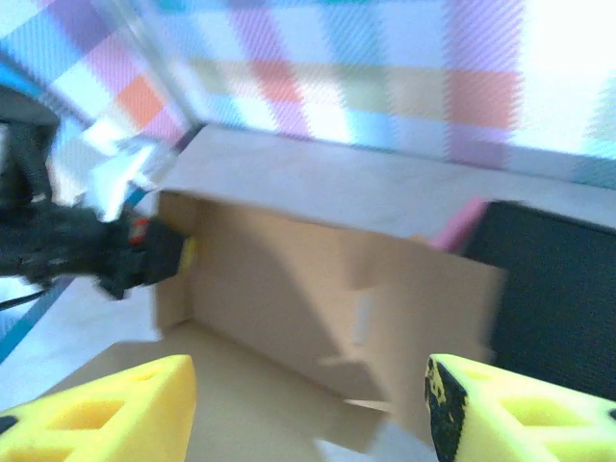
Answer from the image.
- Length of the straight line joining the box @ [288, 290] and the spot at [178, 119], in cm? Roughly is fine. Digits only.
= 73
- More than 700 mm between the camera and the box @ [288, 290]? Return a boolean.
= False
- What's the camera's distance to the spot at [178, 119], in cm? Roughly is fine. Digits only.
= 90
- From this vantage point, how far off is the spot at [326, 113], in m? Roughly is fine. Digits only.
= 0.68
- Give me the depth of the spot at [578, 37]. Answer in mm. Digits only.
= 395
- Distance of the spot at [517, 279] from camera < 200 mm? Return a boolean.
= False
